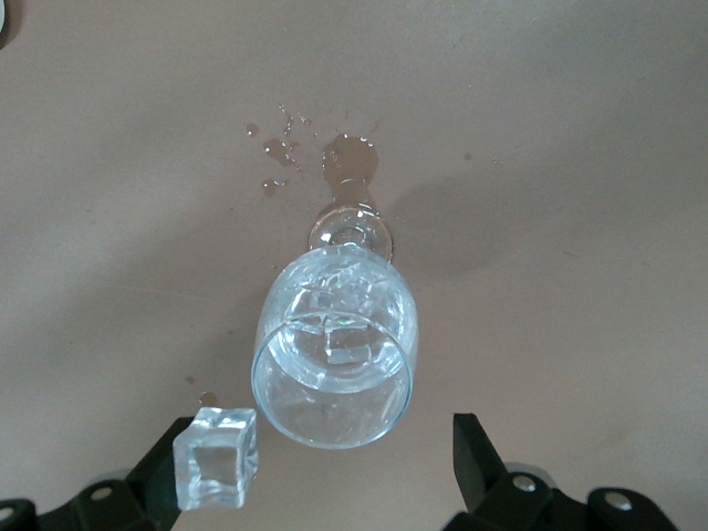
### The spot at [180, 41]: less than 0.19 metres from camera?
No.

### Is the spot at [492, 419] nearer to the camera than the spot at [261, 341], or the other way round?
The closer one is the spot at [261, 341].

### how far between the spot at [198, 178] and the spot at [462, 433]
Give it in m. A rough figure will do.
They're about 0.29 metres apart.

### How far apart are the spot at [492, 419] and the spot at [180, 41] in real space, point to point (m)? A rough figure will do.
Straight line: 0.41 metres.

